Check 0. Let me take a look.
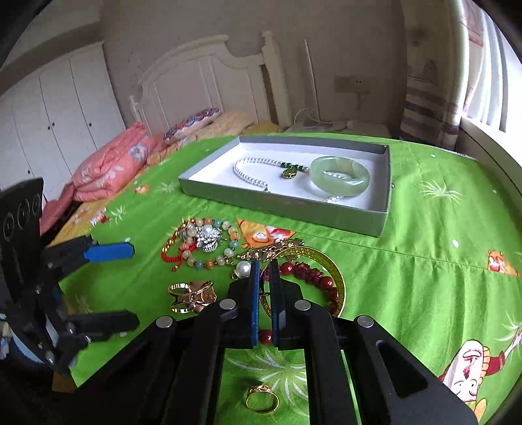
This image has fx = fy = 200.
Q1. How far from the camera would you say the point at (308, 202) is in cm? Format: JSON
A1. {"answer_cm": 19.1}

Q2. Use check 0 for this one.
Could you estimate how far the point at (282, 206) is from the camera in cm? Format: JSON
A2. {"answer_cm": 21.3}

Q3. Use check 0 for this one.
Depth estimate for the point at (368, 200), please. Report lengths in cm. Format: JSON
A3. {"answer_cm": 21.4}

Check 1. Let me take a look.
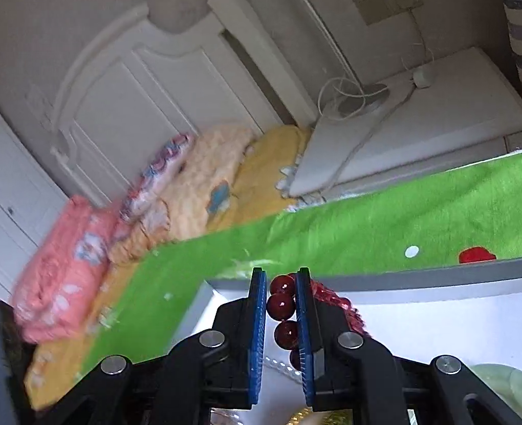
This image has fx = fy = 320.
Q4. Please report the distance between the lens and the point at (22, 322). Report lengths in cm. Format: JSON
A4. {"answer_cm": 98.6}

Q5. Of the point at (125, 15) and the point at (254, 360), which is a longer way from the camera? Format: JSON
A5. {"answer": "point at (125, 15)"}

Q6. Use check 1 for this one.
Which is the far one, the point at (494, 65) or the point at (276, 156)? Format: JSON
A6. {"answer": "point at (276, 156)"}

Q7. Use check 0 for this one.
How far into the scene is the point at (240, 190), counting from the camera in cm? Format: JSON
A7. {"answer_cm": 23.2}

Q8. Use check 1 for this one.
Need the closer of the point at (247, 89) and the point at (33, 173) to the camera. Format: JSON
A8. {"answer": "point at (247, 89)"}

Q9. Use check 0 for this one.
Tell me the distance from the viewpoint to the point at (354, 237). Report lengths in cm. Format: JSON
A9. {"answer_cm": 18.0}

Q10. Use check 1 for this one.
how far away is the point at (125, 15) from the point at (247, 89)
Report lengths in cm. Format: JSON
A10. {"answer_cm": 51.3}

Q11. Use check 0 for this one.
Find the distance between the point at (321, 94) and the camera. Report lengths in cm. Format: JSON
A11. {"answer_cm": 89.0}

